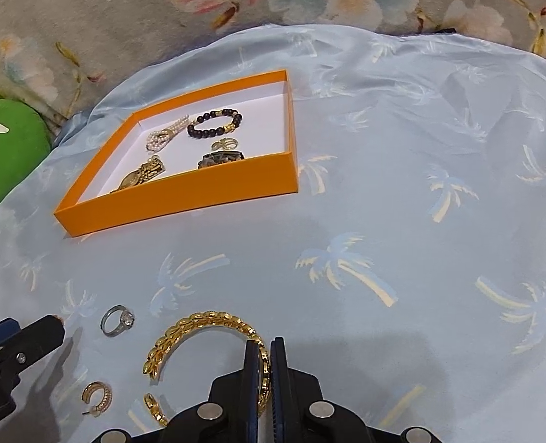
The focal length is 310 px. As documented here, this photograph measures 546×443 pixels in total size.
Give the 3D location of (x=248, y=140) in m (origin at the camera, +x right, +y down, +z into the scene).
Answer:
(-0.022, -0.077, 0.283)

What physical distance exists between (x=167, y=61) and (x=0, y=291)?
385 mm

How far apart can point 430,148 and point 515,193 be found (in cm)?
7.7

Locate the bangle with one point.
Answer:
[203, 321]

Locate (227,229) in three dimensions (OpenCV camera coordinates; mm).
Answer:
(-29, 5, 195)

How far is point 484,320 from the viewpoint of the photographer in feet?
0.37

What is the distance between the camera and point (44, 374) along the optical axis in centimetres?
13.6

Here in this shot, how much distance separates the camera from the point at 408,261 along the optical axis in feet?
0.48

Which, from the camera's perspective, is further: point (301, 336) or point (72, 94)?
point (72, 94)

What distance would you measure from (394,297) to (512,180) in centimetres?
13.8

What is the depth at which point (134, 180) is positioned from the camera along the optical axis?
266mm

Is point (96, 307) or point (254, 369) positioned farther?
point (96, 307)

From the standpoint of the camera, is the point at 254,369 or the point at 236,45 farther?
the point at 236,45

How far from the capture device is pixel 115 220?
227mm

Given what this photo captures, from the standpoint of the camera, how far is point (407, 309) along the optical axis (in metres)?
0.13

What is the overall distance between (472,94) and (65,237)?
42.4cm

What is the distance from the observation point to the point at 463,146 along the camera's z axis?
0.21 meters

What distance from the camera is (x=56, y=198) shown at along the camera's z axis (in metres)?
0.32
